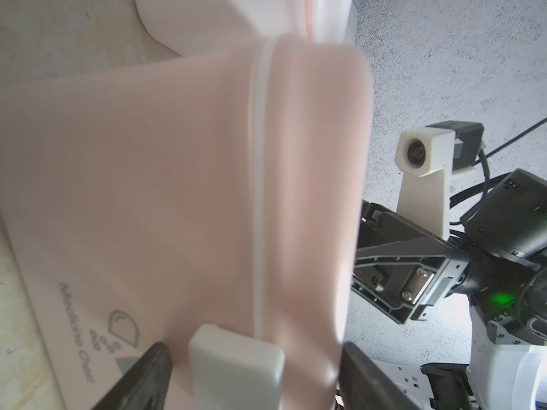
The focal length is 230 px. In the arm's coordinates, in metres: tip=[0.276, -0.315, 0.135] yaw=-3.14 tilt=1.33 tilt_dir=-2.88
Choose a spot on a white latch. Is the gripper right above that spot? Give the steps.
White latch: pixel (237, 361)
Spot straight below the gripper: (43, 305)
Offset right in the image ≈ -0.023 m, after correcting for the viewing angle (in raw pixels, the point is right of the landing spot)
Offset up in the image ≈ 0.014 m, after correcting for the viewing angle (in raw pixels, the point is below the landing spot)
Image right, in the arm's axes = (cos(yaw), sin(yaw)) = (cos(-3.14), sin(-3.14)) = (-1.000, -0.002)
Image up, in the arm's axes = (-sin(yaw), cos(yaw)) = (0.002, -1.000)
Move = offset right × image right + offset up × image up = -0.023 × (-1.000, -0.002) + 0.014 × (0.002, -1.000) = (0.023, -0.014) m
Target = tip + move = (0.276, -0.315) + (0.023, -0.014) = (0.299, -0.329) m
Length of the move = √(0.023² + (-0.014)²) = 0.027 m
Lined up (within 0.02 m)? 0.027 ≥ 0.02, so no
